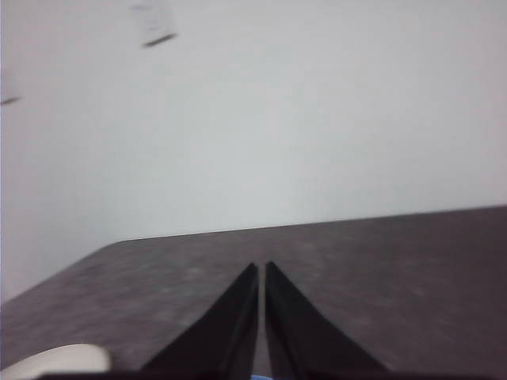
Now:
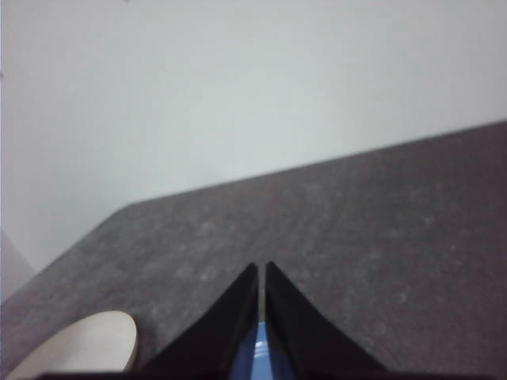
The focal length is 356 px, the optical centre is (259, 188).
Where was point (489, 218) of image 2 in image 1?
[478, 298]
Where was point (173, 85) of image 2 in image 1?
[185, 132]
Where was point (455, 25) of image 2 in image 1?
[454, 114]
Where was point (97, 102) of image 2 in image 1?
[108, 137]
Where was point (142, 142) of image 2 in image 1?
[144, 180]
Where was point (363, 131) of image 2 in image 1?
[360, 199]
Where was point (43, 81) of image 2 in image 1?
[61, 110]
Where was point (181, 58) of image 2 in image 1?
[197, 108]
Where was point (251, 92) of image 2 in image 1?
[258, 148]
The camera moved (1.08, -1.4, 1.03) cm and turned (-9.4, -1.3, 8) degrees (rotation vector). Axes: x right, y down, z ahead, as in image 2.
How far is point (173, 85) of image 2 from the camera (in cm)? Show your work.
Match in image 1: (185, 132)
Lens distortion: small
Corrected for the turn = (185, 132) rotated by (9.4, 1.3, -8) degrees = (179, 81)
Disparity in x = 179 − 173 = 6 px, too small to triangulate
Estimated depth ≈ 80.7 cm
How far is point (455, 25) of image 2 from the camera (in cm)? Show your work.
Match in image 1: (454, 114)
Lens distortion: small
Corrected for the turn = (454, 114) rotated by (9.4, 1.3, -8) degrees = (459, 19)
Disparity in y = 19 − 25 = -6 px, too small to triangulate
Estimated depth ≈ 57.7 cm
